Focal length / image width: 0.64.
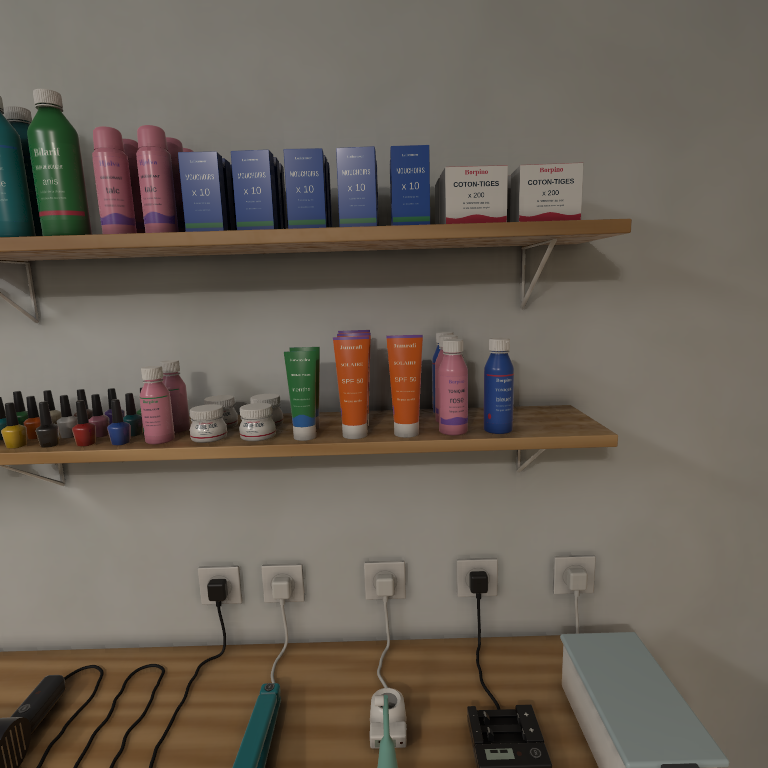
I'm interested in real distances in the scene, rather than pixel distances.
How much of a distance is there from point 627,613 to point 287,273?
983 millimetres

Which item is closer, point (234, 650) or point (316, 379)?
point (316, 379)

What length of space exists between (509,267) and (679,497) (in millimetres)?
579

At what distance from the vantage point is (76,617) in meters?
1.056

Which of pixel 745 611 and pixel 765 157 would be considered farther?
pixel 745 611

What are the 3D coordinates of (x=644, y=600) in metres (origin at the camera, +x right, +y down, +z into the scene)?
(0.546, 0.454, 1.055)

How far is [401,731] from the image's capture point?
819mm

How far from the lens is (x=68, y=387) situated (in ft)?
3.154

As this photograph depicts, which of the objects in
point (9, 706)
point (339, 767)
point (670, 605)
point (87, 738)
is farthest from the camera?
point (670, 605)

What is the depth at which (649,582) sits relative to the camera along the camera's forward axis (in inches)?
41.22

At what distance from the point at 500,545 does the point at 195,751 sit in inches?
25.33

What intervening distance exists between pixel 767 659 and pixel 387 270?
1.158 meters

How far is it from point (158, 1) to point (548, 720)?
137.7cm

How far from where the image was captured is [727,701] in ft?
3.621

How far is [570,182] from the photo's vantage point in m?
0.720

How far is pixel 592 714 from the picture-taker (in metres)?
0.785

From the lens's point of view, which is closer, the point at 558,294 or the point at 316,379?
the point at 316,379

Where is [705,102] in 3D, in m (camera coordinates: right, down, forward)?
(0.556, -0.487, 0.871)

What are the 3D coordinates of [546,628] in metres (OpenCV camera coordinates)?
(0.345, 0.518, 1.067)

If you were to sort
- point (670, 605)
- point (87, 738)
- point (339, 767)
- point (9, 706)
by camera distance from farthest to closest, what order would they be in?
point (670, 605) > point (9, 706) > point (87, 738) > point (339, 767)

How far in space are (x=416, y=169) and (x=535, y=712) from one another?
91.8 cm

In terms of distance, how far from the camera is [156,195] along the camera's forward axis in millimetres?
723

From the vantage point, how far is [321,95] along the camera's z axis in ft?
2.839
